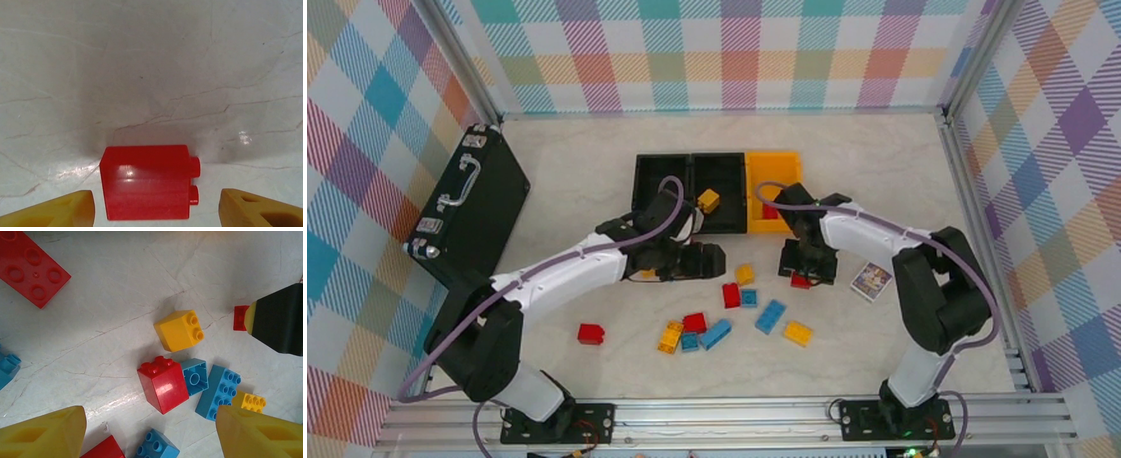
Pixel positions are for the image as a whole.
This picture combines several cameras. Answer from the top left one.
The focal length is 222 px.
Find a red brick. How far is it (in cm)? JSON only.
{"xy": [146, 182], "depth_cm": 9.3}
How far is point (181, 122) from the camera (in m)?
0.10
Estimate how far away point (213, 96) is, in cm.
9.6
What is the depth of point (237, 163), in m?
0.11
